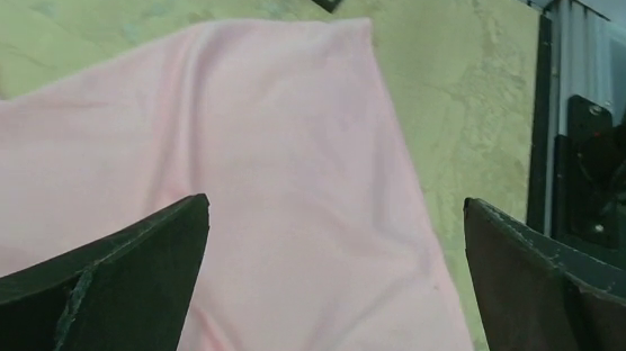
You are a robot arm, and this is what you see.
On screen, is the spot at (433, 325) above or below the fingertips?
In the picture, the spot at (433, 325) is below the fingertips.

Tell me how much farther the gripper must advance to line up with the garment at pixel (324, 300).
The garment at pixel (324, 300) is 6.1 cm ahead.

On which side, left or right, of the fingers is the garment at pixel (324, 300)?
For the garment at pixel (324, 300), it's left.

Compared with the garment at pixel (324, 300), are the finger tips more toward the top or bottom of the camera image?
The finger tips are nearer the top of the camera image than the garment at pixel (324, 300).

